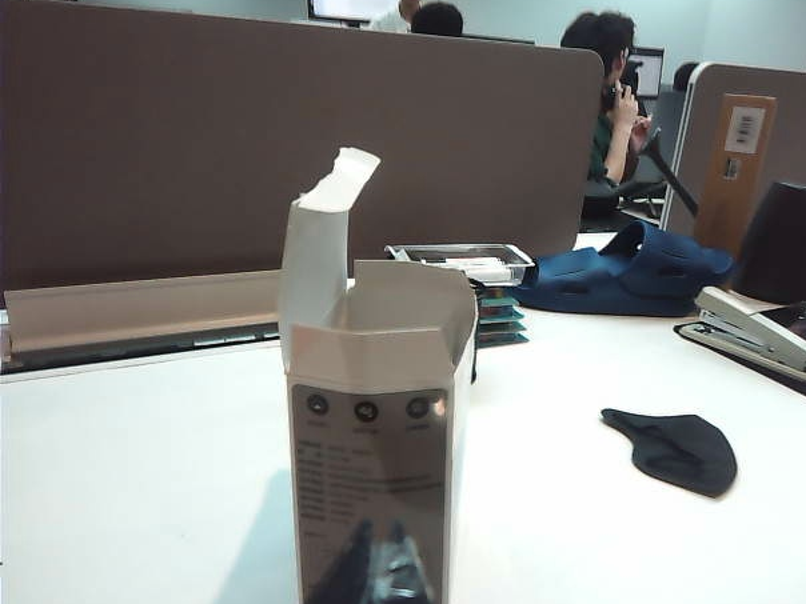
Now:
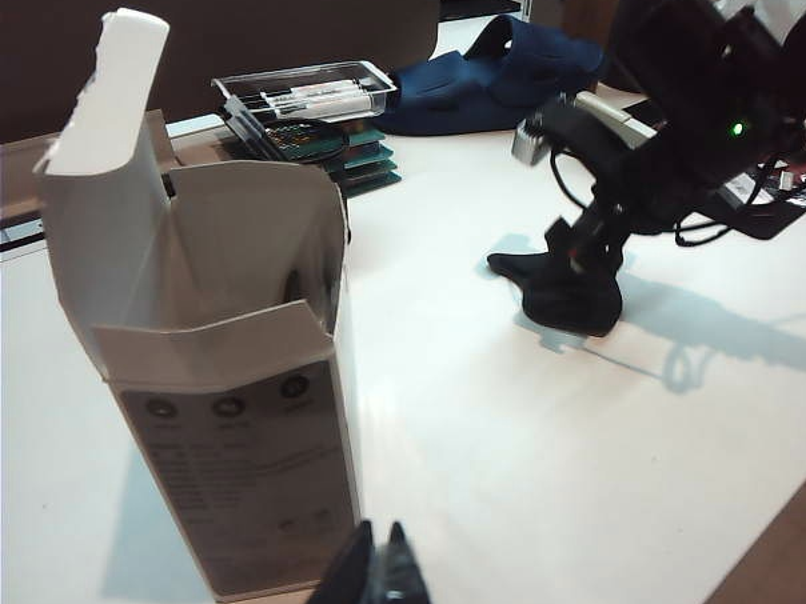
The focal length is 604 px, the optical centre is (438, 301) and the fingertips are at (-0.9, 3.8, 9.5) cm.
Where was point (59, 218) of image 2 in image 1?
[294, 243]
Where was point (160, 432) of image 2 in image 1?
[310, 429]
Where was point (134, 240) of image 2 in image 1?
[322, 295]
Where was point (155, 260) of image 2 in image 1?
[331, 319]
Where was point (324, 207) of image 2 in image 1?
[462, 309]
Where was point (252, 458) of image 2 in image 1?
[372, 469]
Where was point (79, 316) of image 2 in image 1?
[286, 314]
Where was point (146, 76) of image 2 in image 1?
[362, 178]
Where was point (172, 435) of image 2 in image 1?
[318, 433]
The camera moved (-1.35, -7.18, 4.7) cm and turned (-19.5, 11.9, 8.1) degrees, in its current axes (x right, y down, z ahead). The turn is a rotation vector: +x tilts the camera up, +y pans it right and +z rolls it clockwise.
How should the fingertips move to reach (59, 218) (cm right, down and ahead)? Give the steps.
Match in image 1: (294, 243)
Lens distortion: small
Without the rotation = (294, 243) rotated by (19.5, -11.9, -8.1) degrees = (105, 41)
Shift in y = 41 − 218 = -177 px
Pixels from centre = 41 − 301 = -260 px
Depth = (focal length × move down − pixels from centre × move ahead) / shift = (604 × (-7.18) − (-260) × 4.7) / (-177) = (-4336.72 − (-1222)) / (-177) = -3114.72 / (-177) = 17.6 cm
Right of the camera = (x − centre x) × depth / focal length = (59 − 438) × 17.6 / 604 = -11.0 cm
Down from the camera = (y − centre y) × depth / focal length = (218 − 301) × 17.6 / 604 = -2.4 cm
From the fingertips = (right, down, depth) − fingertips = (-11.0, -2.4, 17.6) − (-0.9, 3.8, 9.5) = (-10.1, -6.2, 8.1) cm
Between the fingers? no
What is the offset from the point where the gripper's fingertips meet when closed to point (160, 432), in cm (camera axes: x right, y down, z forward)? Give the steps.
Match in image 1: (310, 429)
Lens distortion: small
Without the rotation = (310, 429) rotated by (19.5, -11.9, -8.1) degrees = (180, 249)
Shift in y = 249 − 432 = -183 px
Pixels from centre = 249 − 301 = -52 px
Depth = (focal length × move down − pixels from centre × move ahead) / shift = (604 × (-7.18) − (-52) × 4.7) / (-183) = (-4336.72 − (-244.4)) / (-183) = -4092.32 / (-183) = 22.4 cm
Right of the camera = (x − centre x) × depth / focal length = (160 − 438) × 22.4 / 604 = -10.3 cm
Down from the camera = (y − centre y) × depth / focal length = (432 − 301) × 22.4 / 604 = 4.9 cm
From the fingertips = (right, down, depth) − fingertips = (-10.3, 4.9, 22.4) − (-0.9, 3.8, 9.5) = (-9.4, 1.1, 12.9) cm
Between the fingers? no
